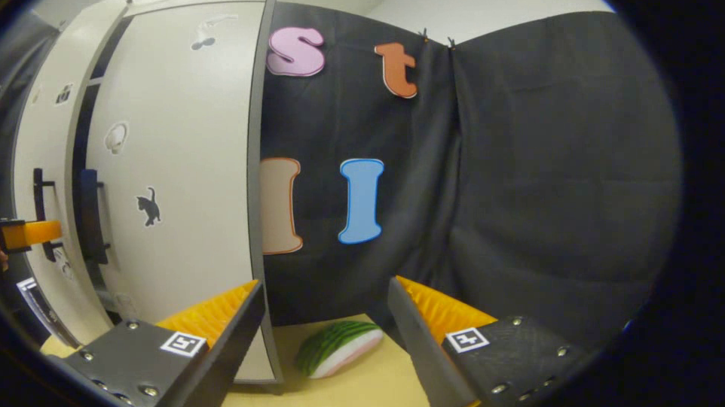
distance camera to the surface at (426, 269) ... 97.3 cm
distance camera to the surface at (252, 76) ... 25.8 cm
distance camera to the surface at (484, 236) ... 83.7 cm
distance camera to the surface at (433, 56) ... 81.6 cm
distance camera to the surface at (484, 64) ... 75.5 cm
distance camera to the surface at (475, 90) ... 81.8 cm
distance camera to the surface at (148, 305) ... 21.9 cm
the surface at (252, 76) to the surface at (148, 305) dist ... 41.4 cm
